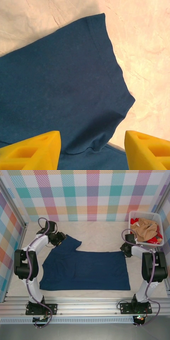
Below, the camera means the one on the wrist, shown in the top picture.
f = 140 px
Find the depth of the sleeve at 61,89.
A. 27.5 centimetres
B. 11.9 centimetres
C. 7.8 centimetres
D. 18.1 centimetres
D

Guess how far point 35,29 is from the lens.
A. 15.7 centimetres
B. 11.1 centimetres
A

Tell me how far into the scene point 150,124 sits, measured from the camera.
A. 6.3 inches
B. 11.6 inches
B

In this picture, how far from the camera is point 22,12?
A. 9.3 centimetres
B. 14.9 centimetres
B

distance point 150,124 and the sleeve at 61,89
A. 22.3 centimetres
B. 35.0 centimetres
A

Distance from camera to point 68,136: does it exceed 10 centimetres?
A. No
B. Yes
B

